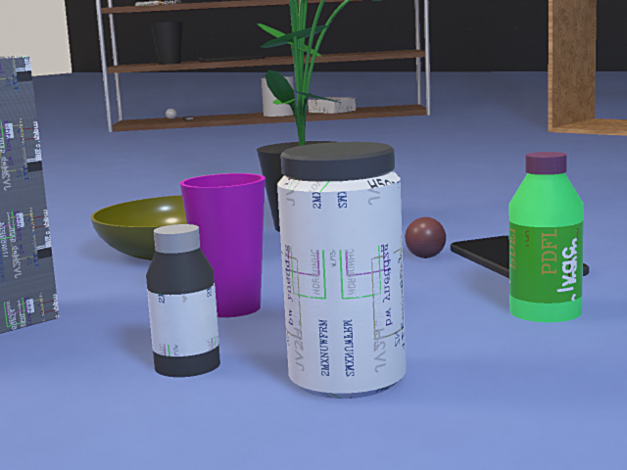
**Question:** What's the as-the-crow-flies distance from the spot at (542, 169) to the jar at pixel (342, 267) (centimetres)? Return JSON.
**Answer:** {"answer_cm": 21.5}

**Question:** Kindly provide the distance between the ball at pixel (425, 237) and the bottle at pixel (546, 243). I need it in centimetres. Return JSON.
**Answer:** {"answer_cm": 21.0}

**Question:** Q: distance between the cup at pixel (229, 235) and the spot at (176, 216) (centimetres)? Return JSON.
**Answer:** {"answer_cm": 33.0}

